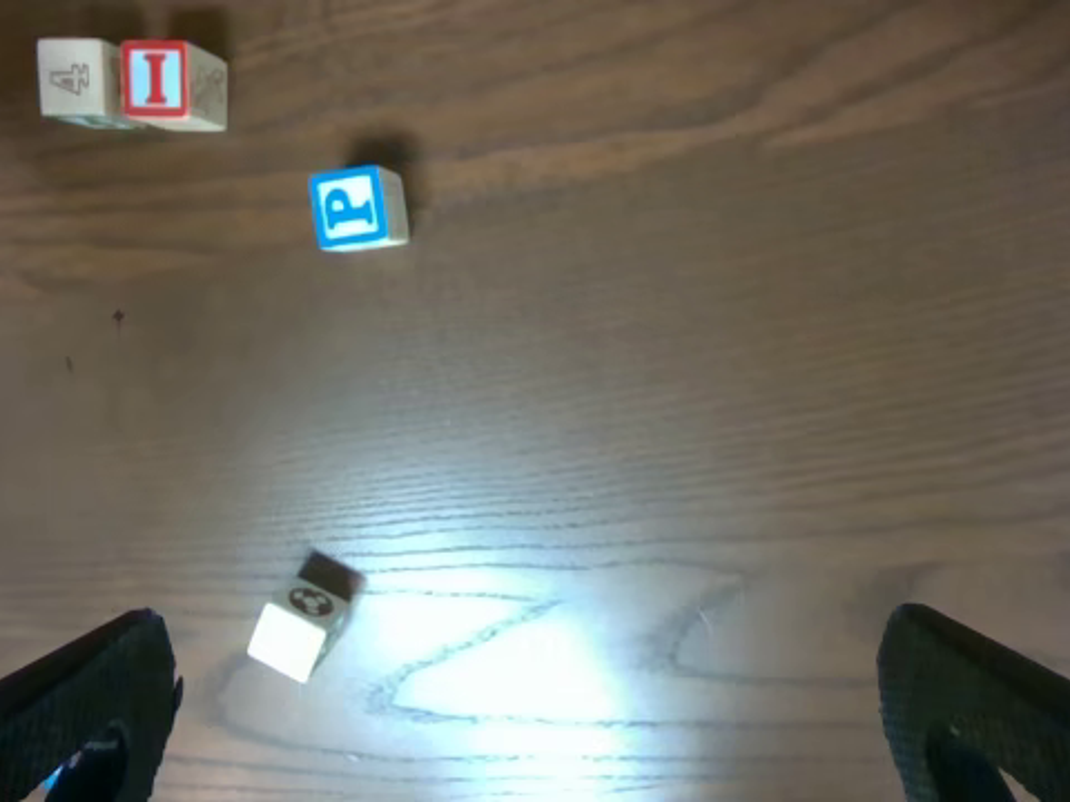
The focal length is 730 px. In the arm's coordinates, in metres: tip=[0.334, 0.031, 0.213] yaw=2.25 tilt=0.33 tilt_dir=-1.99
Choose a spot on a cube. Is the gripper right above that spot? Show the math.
Cube: at (360, 208)
Spot straight below the gripper: (597, 406)
Offset right in the picture: about -0.093 m
Offset up in the picture: about 0.082 m
Picture right, in the arm's axes = (cos(yaw), sin(yaw)) = (cos(2.25), sin(2.25)) = (-0.628, 0.778)
Picture up, in the arm's axes = (-sin(yaw), cos(yaw)) = (-0.778, -0.628)
Move = offset right * picture right + offset up * picture up = -0.093 * (-0.628, 0.778) + 0.082 * (-0.778, -0.628) = (-0.005, -0.124) m
New position = tip + move = (0.334, 0.031) + (-0.005, -0.124) = (0.329, -0.093) m
Distance to move = sqrt((-0.005)^2 + (-0.124)^2) = 0.124 m
Lined up (within 0.02 m)? 0.124 >= 0.02, so no
